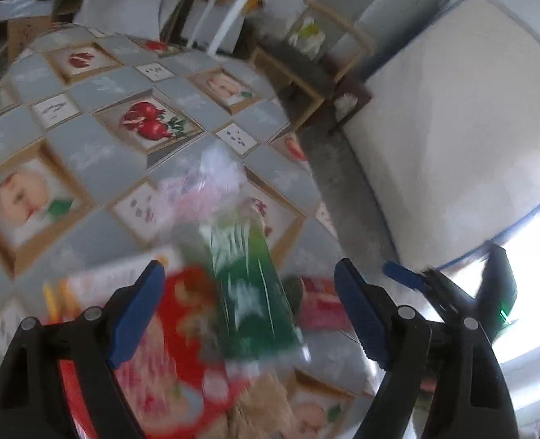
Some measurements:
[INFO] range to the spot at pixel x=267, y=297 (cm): 19.7
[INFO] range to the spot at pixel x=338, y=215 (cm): 130.6
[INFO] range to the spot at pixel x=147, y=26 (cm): 89.1
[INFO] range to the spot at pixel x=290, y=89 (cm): 165.8
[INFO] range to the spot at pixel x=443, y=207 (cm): 126.1
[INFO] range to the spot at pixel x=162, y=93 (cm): 35.7
